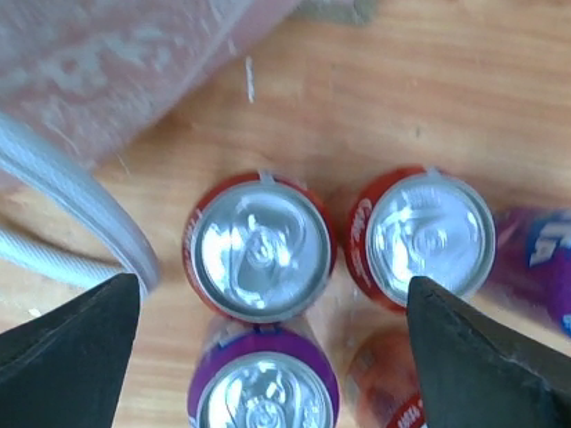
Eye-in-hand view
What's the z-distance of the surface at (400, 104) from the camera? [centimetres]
33

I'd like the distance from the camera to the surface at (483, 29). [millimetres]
332

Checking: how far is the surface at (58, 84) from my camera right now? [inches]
8

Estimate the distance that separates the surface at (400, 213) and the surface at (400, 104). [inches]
5

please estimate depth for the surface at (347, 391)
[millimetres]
320

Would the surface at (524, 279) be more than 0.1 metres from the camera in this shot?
yep

